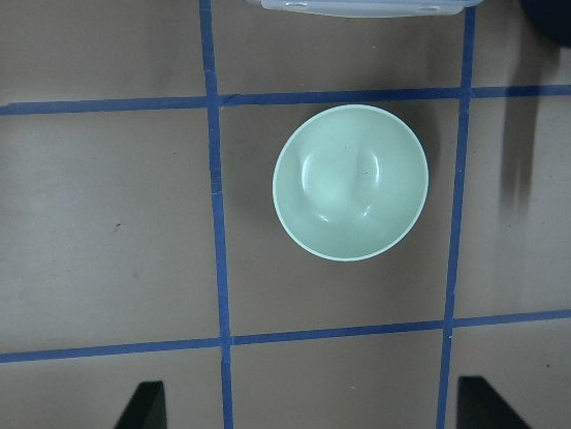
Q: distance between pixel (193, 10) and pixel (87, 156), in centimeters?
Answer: 15.9
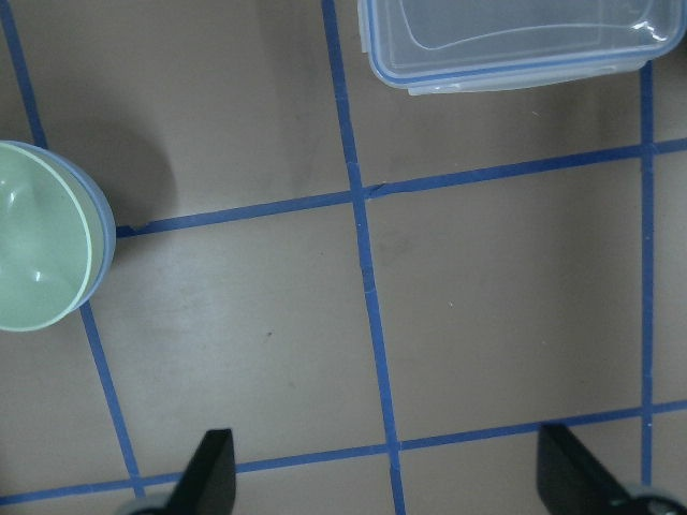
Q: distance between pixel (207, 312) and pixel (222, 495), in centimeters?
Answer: 31.5
